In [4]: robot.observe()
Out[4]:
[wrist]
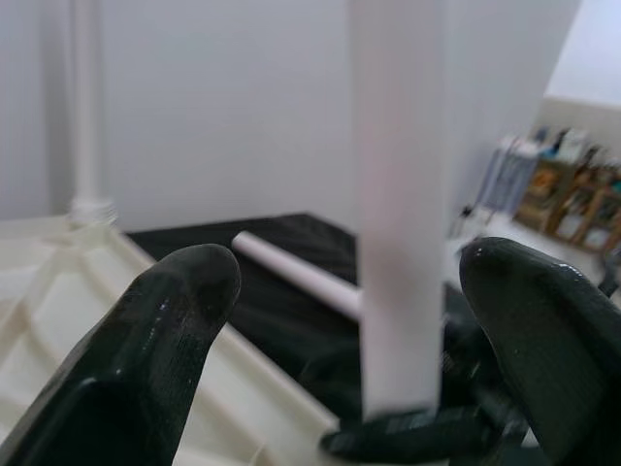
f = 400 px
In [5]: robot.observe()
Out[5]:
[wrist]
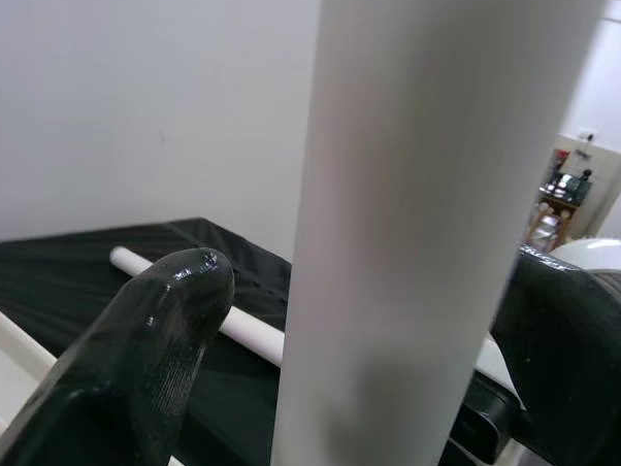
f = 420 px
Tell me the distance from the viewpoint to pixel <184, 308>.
3 inches

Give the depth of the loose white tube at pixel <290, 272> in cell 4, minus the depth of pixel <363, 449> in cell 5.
19 inches

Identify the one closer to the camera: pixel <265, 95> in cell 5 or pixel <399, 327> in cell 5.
pixel <399, 327> in cell 5

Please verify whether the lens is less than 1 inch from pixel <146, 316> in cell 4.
no

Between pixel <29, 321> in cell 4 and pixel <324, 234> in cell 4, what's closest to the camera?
pixel <29, 321> in cell 4

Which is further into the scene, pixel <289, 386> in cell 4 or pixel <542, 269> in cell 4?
pixel <289, 386> in cell 4

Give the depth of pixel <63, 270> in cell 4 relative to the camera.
17 inches

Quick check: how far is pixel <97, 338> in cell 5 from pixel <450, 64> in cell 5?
2 inches

